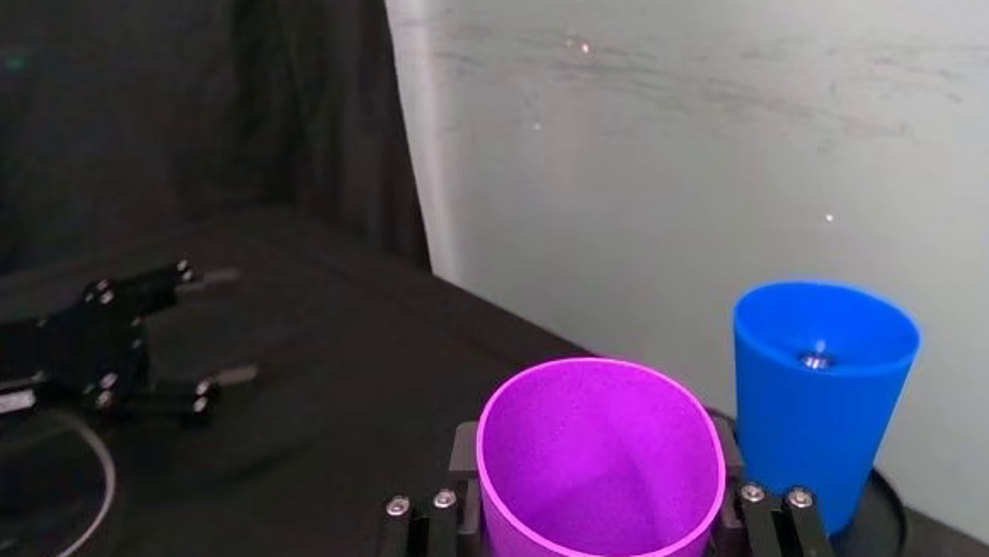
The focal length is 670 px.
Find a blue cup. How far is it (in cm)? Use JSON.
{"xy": [823, 351], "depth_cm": 26.9}
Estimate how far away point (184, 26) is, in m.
0.770
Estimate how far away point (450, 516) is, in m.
0.137
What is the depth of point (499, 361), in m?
0.525
